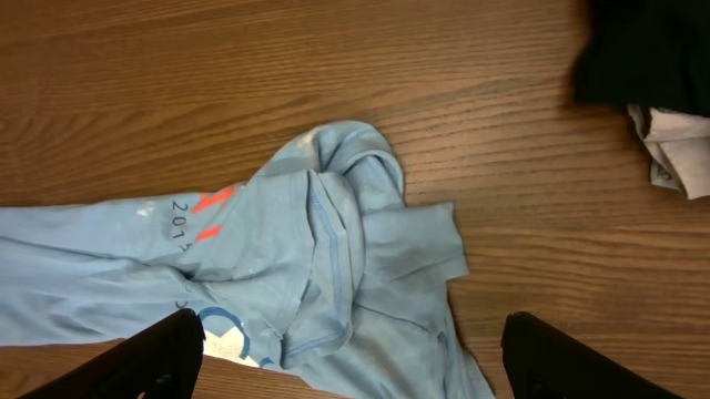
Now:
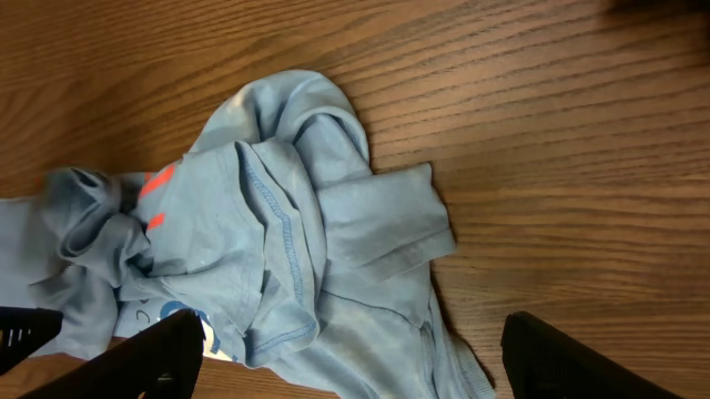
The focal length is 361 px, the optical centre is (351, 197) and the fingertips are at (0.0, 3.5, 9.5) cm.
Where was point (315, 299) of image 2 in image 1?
[351, 307]
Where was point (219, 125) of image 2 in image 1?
[288, 156]
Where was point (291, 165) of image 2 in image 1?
[346, 193]
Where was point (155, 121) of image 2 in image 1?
[204, 150]
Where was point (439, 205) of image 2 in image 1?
[457, 235]
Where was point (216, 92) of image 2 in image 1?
[261, 132]
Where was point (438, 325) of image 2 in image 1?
[452, 335]
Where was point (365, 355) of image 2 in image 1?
[385, 362]
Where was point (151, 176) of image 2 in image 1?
[208, 194]
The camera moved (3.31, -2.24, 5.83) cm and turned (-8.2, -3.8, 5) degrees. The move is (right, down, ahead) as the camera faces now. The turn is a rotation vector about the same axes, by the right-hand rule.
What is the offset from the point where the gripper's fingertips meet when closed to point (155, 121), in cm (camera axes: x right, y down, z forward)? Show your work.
Match in image 1: (204, 150)
Lens distortion: small
Without the rotation = (204, 150) rotated by (8.2, 3.8, -5) degrees = (222, 110)
Shift in x = 222 − 155 = 67 px
Pixels from centre = 222 − 351 = -129 px
Depth = (focal length × move right − pixels from centre × move ahead) ÷ shift = (361 × 3.31 − (-129) × 5.83) ÷ 67 = (1194.91 − (-752.07)) ÷ 67 = 1946.98 ÷ 67 = 29.1 cm
Right of the camera ≈ -16.0 cm
Down from the camera ≈ -6.2 cm
Offset = (right, down, depth) − fingertips = (-16.0, -6.2, 29.1) − (0.0, 3.5, 9.5) = (-16.0, -9.7, 19.6) cm
Between the fingers? no
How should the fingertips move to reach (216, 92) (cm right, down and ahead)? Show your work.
Match in image 1: (261, 132)
Lens distortion: small
Without the rotation = (261, 132) rotated by (8.2, 3.8, -5) degrees = (276, 86)
Shift in x = 276 − 216 = 60 px
Pixels from centre = 276 − 351 = -75 px
Depth = (focal length × move right − pixels from centre × move ahead) ÷ shift = (361 × 3.31 − (-75) × 5.83) ÷ 60 = (1194.91 − (-437.25)) ÷ 60 = 1632.16 ÷ 60 = 27.2 cm
Right of the camera = (x − centre x) × depth ÷ focal length = (216 − 351) × 27.2 ÷ 361 = -10.2 cm
Down from the camera = (y − centre y) × depth ÷ focal length = (92 − 197) × 27.2 ÷ 361 = -7.9 cm
Offset = (right, down, depth) − fingertips = (-10.2, -7.9, 27.2) − (0.0, 3.5, 9.5) = (-10.2, -11.4, 17.7) cm
Between the fingers? no
